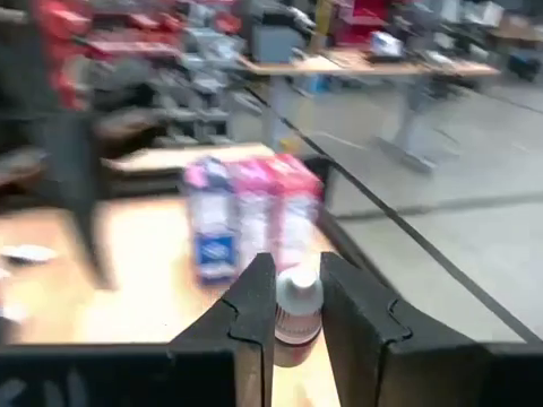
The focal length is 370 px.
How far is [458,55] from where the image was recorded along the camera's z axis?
8.600 ft

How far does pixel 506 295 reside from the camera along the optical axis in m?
1.695

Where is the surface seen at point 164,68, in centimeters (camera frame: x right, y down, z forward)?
(-59.2, -74.5, 199.4)

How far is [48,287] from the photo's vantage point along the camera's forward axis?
380 mm

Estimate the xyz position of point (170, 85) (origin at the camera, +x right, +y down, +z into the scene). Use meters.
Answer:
(-0.574, -0.668, 2.046)

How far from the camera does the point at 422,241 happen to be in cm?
202.2

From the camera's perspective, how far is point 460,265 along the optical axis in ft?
6.132

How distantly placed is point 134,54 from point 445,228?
1994 mm

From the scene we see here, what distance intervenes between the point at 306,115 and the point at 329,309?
3.971m

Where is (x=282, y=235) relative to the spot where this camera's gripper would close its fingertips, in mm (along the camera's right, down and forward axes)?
(5, 16, 291)

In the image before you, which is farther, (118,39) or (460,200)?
(460,200)

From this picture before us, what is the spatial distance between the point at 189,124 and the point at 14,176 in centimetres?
208.8

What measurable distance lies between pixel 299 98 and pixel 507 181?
2.444 m

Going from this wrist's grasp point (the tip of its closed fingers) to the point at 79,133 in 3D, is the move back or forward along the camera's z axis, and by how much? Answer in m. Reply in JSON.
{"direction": "forward", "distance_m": 0.053}

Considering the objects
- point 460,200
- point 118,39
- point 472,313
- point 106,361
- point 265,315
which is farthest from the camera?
point 460,200

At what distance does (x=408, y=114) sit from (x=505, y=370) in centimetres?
308.2

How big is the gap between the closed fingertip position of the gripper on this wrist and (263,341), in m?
0.050

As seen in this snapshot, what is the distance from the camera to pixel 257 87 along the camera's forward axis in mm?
4374

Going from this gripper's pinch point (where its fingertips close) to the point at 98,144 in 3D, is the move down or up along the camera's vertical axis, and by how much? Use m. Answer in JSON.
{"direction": "up", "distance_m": 0.048}

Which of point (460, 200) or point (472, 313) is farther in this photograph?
point (460, 200)

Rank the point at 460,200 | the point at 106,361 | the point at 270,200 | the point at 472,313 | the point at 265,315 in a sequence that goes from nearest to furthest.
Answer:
1. the point at 106,361
2. the point at 265,315
3. the point at 270,200
4. the point at 472,313
5. the point at 460,200

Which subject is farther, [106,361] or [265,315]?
[265,315]

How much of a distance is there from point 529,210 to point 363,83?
11.484 feet

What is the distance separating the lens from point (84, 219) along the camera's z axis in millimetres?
154

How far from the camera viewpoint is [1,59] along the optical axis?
0.501ft

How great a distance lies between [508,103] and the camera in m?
4.783

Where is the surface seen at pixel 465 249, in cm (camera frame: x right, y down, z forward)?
(104.1, 24.7, 199.3)
